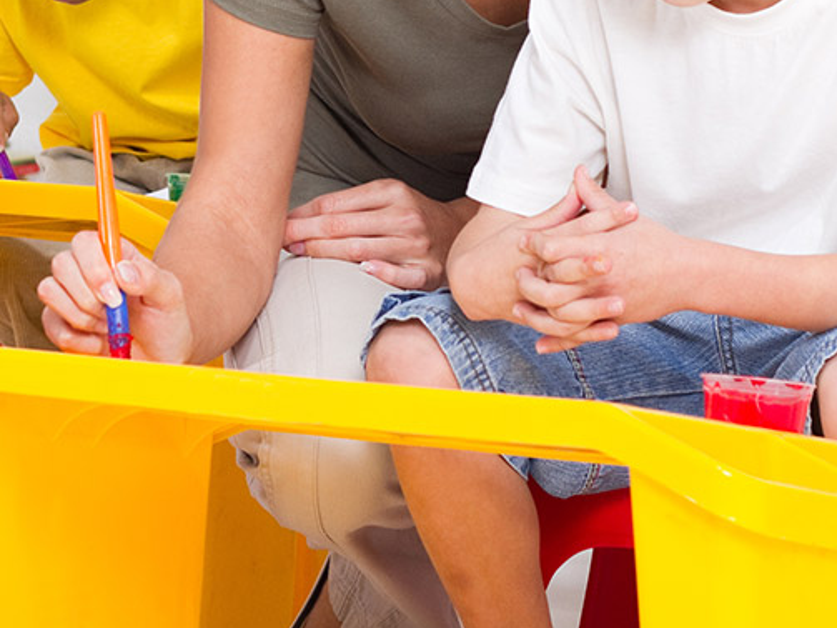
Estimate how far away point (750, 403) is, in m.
2.471
